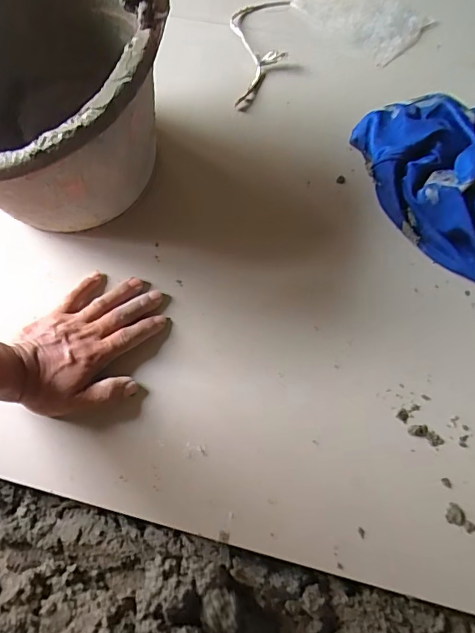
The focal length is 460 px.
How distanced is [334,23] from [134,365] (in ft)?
1.66

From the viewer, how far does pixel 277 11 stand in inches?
22.82

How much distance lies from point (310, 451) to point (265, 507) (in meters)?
0.06

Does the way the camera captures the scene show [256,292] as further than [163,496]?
Yes

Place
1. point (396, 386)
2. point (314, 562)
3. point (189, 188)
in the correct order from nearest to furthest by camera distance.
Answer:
point (314, 562) → point (396, 386) → point (189, 188)

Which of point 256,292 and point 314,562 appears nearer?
point 314,562

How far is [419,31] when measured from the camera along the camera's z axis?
0.57 meters

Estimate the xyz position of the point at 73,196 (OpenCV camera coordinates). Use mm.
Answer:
(-149, -109, 401)

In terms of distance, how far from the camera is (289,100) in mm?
539

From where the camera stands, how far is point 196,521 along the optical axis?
40.4 centimetres

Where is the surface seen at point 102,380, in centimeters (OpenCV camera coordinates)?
(-12.5, 5.8, 42.0)

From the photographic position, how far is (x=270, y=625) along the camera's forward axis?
41.2 cm

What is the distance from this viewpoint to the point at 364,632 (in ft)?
1.29

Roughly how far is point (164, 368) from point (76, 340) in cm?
8.7

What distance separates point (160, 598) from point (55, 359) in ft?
0.71

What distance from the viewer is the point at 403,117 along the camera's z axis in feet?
1.60

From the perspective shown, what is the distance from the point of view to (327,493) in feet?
1.35

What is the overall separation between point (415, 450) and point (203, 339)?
21.8cm

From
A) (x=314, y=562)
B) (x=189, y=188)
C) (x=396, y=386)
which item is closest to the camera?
(x=314, y=562)

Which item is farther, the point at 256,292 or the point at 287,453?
the point at 256,292

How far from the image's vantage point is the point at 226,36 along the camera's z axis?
0.65m

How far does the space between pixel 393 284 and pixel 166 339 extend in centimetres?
23.8

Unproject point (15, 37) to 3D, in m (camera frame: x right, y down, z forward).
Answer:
(-0.233, -0.293, 0.450)
